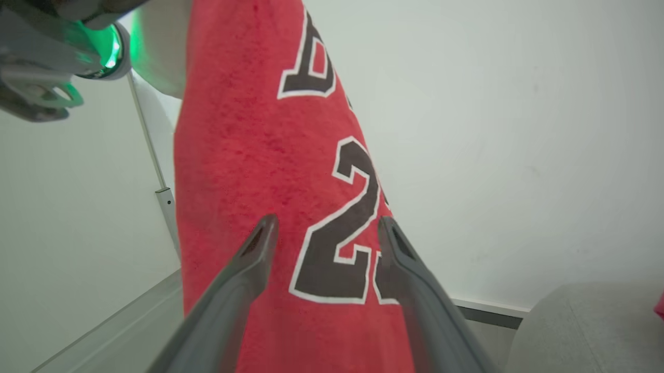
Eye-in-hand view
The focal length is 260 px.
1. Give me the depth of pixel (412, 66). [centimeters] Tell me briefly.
Pixel (412, 66) has a depth from the camera of 52.8 cm.
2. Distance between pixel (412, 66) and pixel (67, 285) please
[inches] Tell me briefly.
Measured in 3D, the distance from pixel (412, 66) to pixel (67, 285) is 39.0 in.
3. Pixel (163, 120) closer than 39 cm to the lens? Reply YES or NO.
NO
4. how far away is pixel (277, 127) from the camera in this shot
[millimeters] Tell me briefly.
In camera coordinates, pixel (277, 127) has a depth of 111 mm.
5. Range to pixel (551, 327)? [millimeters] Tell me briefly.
The range from the camera to pixel (551, 327) is 326 mm.
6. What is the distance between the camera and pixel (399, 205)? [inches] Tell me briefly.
Relative to the camera, pixel (399, 205) sits at a depth of 25.9 in.
